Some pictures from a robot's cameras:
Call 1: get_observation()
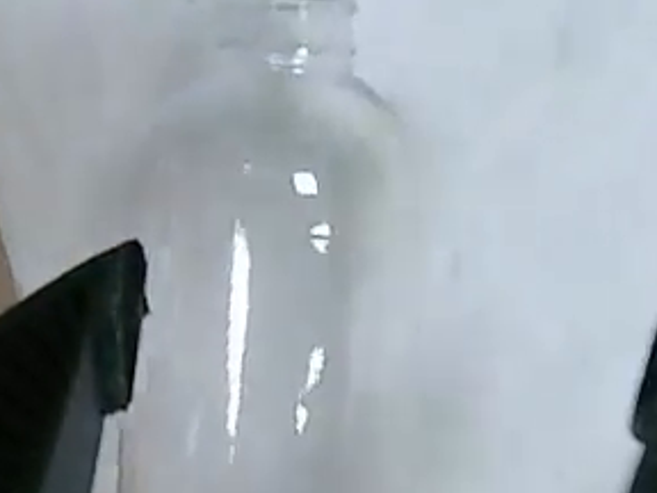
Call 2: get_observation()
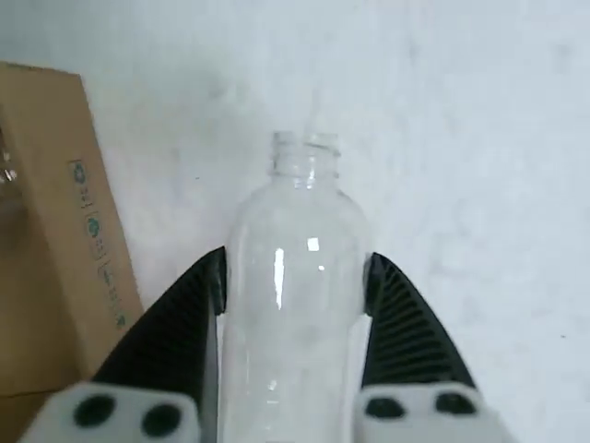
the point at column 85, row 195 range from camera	17.3 centimeters
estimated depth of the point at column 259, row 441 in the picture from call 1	17.1 centimeters
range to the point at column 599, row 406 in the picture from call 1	16.9 centimeters
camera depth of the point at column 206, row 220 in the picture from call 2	19.5 centimeters
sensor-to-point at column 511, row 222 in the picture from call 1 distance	16.4 centimeters
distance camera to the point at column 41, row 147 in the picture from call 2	15.1 centimeters
